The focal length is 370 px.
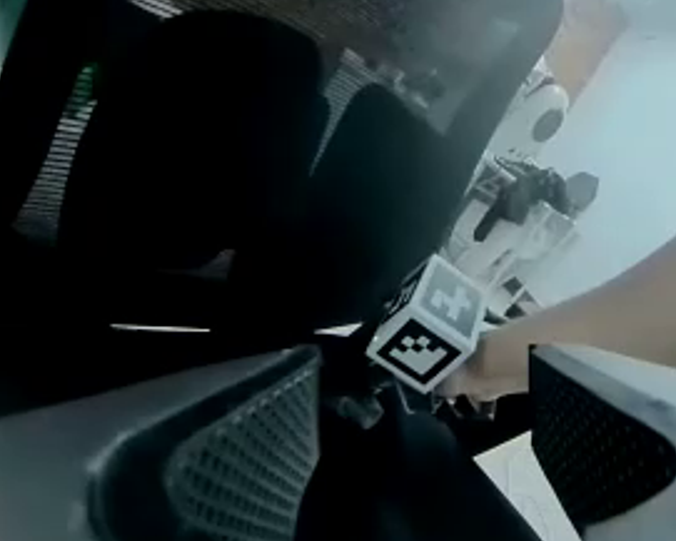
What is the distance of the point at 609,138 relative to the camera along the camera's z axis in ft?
7.074

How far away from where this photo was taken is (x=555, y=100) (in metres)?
1.319

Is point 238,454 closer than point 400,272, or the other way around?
point 238,454

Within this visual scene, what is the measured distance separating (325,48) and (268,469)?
281mm

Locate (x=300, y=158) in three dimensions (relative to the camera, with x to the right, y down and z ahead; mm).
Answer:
(-34, -95, 318)

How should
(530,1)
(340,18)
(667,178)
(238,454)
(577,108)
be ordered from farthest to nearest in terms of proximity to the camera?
(577,108), (667,178), (530,1), (340,18), (238,454)

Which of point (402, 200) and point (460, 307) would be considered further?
point (402, 200)

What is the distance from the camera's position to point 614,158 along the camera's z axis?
6.946ft

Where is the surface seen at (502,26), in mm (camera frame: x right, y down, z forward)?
(174, -265, 325)

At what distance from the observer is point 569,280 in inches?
91.20

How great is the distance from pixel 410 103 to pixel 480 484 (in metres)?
0.419

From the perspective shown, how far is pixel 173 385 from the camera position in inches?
3.74

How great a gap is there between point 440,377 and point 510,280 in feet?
8.792

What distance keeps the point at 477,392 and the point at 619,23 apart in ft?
11.203

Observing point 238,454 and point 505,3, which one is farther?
point 505,3

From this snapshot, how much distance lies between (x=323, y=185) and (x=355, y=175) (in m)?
0.034

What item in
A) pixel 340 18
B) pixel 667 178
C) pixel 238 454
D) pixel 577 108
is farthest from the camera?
pixel 577 108

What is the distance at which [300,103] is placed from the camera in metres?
0.284

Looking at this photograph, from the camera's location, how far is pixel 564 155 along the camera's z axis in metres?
2.477

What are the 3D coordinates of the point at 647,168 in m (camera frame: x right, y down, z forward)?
(2.038, -0.588, 1.901)

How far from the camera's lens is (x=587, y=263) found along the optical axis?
7.289 feet

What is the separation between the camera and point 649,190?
1.883 meters

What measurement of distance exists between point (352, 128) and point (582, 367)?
11.24 inches
